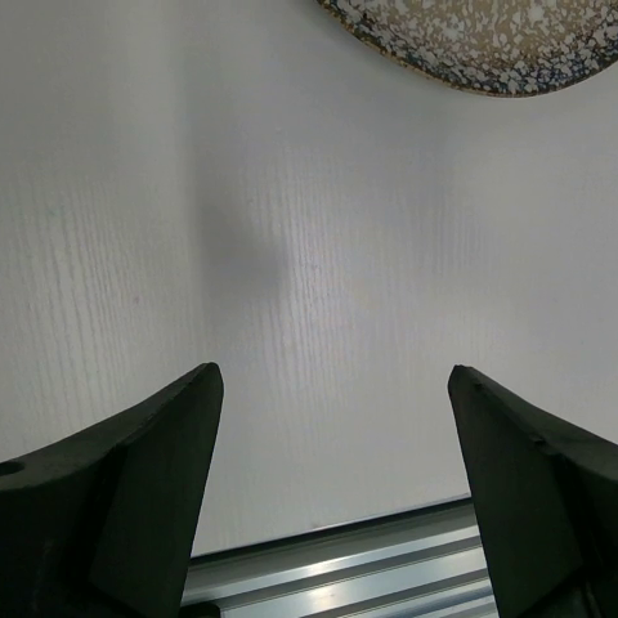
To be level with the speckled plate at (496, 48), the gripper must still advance 19 centimetres.
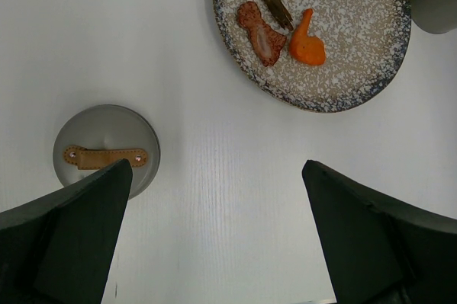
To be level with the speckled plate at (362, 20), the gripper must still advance 29 centimetres.
